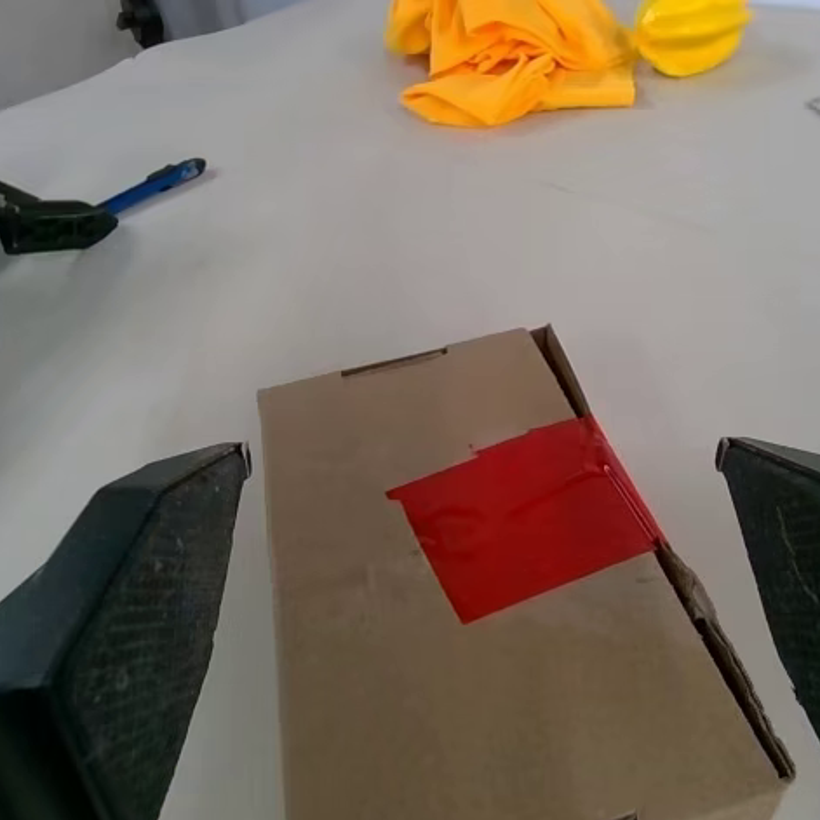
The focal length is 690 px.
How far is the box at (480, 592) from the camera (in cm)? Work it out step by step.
Real size: about 9.1 cm
Edge pixels: (276, 606), (693, 578)
Size in pixels = sqrt((693 - 276)^2 + (606 - 578)^2) = 418 px
Depth = focal length * real size / size in pixels = 690 * 9.1 / 418 = 15.0 cm
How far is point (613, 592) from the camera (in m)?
0.14
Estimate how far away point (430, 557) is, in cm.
15.9
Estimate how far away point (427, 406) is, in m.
0.20
